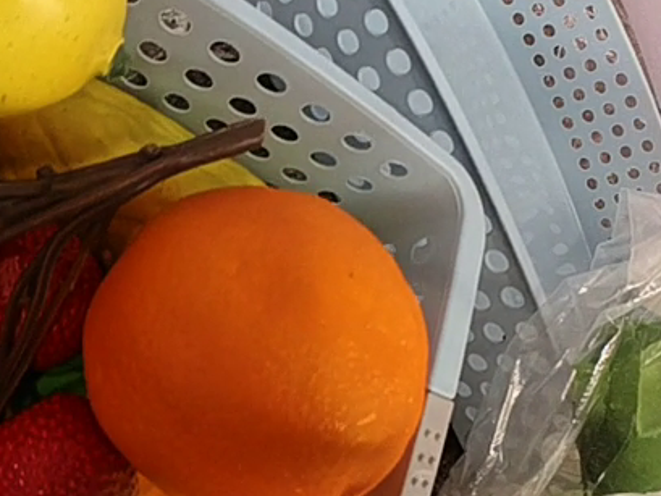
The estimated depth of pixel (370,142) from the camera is 0.15m.
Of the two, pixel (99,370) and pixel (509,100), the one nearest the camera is pixel (99,370).
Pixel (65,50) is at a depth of 0.08m.
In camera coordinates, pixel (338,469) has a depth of 0.09m.
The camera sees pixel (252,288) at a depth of 0.09m.
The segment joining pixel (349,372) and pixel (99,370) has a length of 0.05m.
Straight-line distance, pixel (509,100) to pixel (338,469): 0.30m.
